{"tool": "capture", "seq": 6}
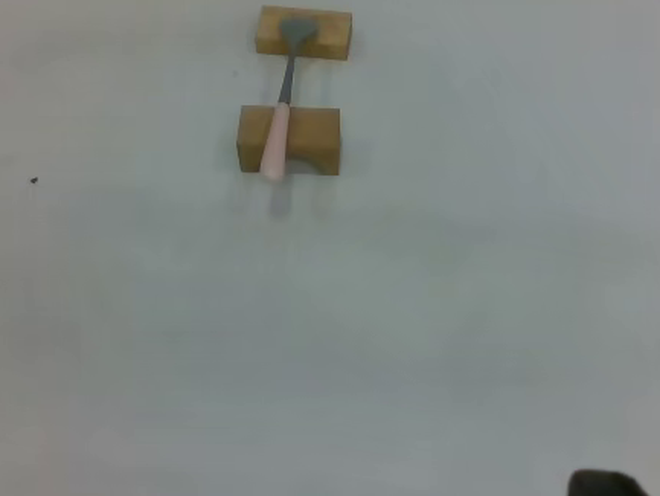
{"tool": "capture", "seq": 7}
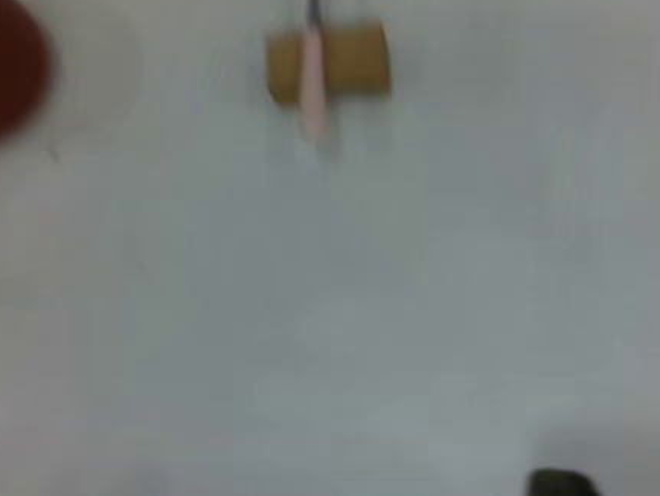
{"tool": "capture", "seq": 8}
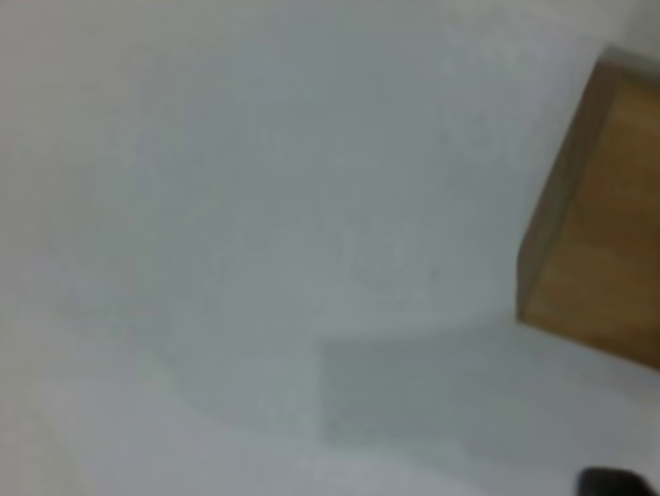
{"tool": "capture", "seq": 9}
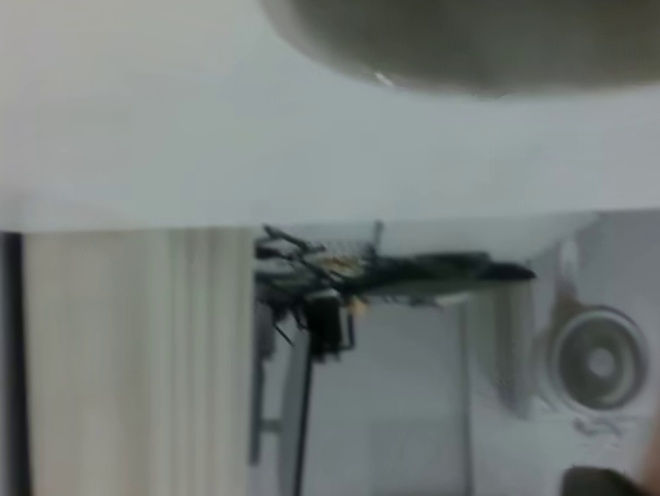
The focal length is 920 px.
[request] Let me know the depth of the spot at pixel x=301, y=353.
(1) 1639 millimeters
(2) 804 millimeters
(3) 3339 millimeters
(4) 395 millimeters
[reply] (1)
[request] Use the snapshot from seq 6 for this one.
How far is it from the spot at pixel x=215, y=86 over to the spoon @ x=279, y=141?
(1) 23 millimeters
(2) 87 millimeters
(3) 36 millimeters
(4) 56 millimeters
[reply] (2)
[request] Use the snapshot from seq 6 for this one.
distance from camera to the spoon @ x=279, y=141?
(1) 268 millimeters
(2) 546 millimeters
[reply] (2)
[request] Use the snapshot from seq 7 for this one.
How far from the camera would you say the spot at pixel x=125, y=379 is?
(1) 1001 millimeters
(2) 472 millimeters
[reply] (2)
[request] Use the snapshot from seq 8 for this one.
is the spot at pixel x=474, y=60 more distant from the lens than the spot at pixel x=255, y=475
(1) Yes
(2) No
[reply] (2)
